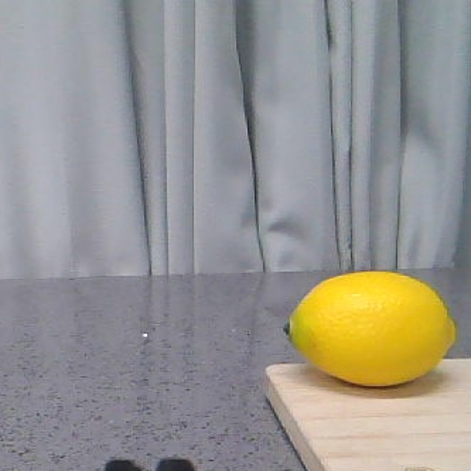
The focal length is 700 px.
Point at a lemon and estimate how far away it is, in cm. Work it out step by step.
Location: (376, 328)
Edges: (285, 328), (454, 328)
Apparent size = 454 - 285 = 169 px
True size ≈ 9.1 cm
Distance from the camera = focal length · true size / apparent size = 700 · 9.1 / 169 = 37.7 cm
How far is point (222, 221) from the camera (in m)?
0.726
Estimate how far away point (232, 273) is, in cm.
74.0
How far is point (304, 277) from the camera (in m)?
0.716
